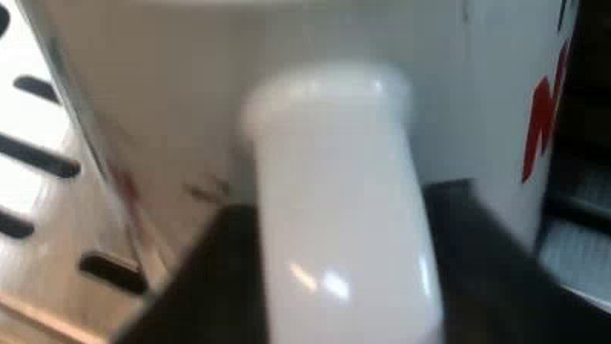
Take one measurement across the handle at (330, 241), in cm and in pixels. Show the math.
Physical size ≈ 1.6 cm
Edges: (263, 250), (427, 229)
Size in the image = √((427 − 263)² + (250 − 229)²) = 165 px
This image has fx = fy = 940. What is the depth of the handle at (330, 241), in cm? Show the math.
Distance = focal length × physical size ÷ size in the image = 940 × 1.6 ÷ 165 = 9.1 cm
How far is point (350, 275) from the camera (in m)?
0.083
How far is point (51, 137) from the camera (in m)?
0.209
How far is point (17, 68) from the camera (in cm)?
22.3
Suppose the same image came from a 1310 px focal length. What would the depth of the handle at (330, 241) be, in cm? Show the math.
Distance = focal length × physical size ÷ size in the image = 1310 × 1.6 ÷ 165 = 12.7 cm
